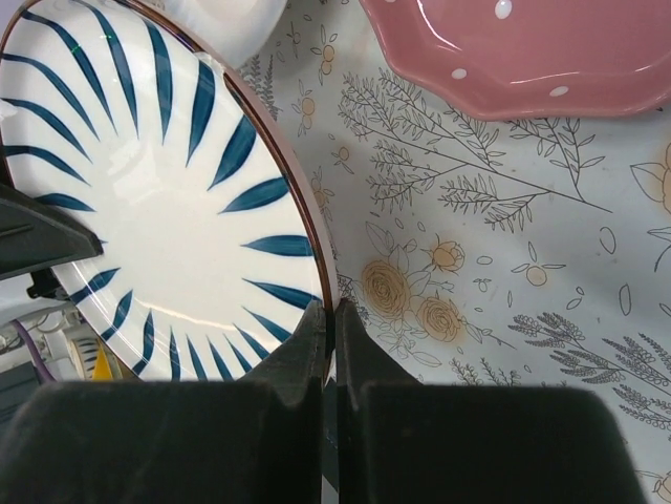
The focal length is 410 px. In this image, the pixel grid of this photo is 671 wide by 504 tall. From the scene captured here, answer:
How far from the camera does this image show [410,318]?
0.823 feet

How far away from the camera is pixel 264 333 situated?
174 millimetres

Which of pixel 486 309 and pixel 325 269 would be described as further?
pixel 486 309

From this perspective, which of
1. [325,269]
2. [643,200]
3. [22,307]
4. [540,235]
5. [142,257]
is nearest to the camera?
[325,269]

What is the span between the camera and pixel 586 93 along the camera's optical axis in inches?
5.40

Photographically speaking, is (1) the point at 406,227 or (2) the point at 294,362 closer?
(2) the point at 294,362

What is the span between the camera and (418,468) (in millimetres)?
30

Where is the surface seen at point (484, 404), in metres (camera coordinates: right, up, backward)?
(0.012, -0.012, -0.033)

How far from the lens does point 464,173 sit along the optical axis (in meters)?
0.20

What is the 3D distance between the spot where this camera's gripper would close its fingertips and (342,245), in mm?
133

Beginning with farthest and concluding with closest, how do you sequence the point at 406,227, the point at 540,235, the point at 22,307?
the point at 22,307
the point at 406,227
the point at 540,235

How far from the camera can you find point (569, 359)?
0.604 feet

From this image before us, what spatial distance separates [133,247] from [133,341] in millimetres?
63

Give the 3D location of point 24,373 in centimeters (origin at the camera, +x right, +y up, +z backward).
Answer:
(-189.0, -70.7, -247.2)

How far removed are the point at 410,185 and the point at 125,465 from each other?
209 mm

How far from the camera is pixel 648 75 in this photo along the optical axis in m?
0.13

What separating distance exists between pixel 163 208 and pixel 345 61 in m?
0.13

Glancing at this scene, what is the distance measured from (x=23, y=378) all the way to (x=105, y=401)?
10.266ft

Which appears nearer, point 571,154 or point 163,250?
point 571,154

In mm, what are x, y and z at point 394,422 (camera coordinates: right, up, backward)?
(5, -13, -33)

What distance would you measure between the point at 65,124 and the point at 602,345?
10.00 inches

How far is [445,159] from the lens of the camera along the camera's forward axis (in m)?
0.20

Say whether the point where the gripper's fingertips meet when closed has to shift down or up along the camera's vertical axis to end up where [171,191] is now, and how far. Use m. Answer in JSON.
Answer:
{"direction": "up", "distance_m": 0.046}

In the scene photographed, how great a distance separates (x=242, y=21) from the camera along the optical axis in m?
0.24

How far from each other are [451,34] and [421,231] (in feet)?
0.32

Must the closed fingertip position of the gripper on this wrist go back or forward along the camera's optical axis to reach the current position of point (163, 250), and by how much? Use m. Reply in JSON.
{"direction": "forward", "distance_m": 0.042}

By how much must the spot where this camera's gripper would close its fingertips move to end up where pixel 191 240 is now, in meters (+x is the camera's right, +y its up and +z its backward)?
(-0.061, 0.026, -0.028)
